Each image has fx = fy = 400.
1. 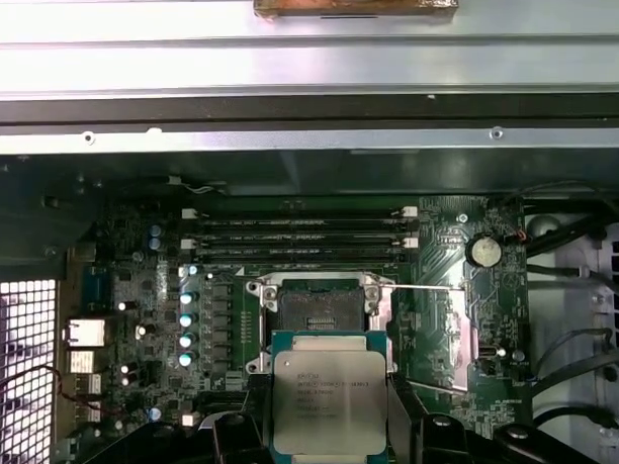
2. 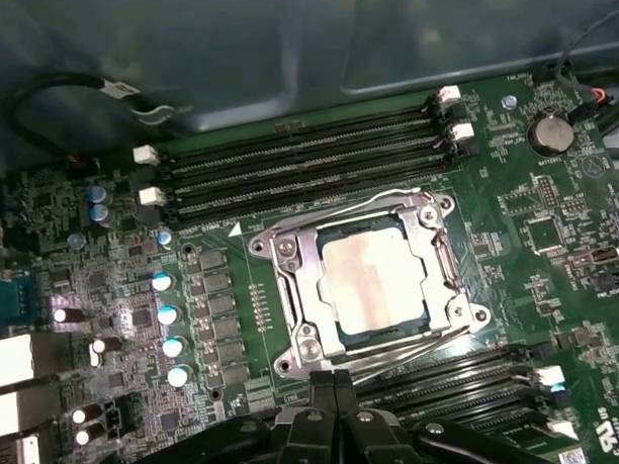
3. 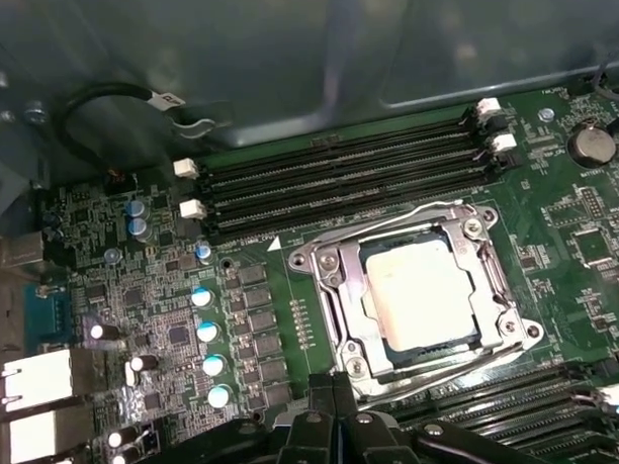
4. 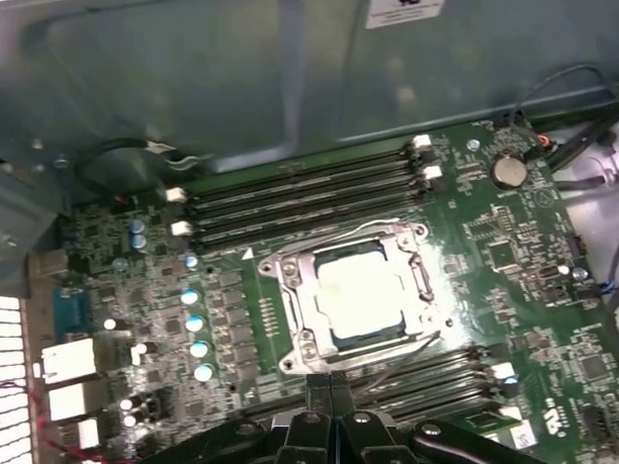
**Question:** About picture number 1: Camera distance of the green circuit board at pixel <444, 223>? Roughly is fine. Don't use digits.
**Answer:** eleven inches

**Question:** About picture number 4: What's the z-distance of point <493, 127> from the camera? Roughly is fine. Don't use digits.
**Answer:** ten inches

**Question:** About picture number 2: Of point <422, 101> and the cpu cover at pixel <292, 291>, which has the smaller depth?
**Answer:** the cpu cover at pixel <292, 291>

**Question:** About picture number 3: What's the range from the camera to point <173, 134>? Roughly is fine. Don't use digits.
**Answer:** seven inches

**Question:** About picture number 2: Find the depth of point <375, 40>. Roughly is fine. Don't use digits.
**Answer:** seven inches

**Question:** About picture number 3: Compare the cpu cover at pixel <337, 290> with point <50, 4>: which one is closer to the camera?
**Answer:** point <50, 4>

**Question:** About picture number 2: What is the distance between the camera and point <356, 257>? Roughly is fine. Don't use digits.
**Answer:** seven inches

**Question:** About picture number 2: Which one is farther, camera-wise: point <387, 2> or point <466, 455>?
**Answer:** point <387, 2>

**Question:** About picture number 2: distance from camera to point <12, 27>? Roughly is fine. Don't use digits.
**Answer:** five inches

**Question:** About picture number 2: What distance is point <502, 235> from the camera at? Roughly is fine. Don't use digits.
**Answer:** eight inches

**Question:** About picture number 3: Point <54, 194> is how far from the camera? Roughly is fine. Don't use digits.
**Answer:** seven inches

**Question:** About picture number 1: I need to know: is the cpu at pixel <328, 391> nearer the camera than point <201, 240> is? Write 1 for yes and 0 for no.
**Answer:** 1

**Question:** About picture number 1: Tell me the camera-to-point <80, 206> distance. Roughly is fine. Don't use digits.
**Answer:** nine inches

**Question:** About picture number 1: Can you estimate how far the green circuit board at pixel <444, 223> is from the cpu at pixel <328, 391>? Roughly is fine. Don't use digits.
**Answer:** seven inches

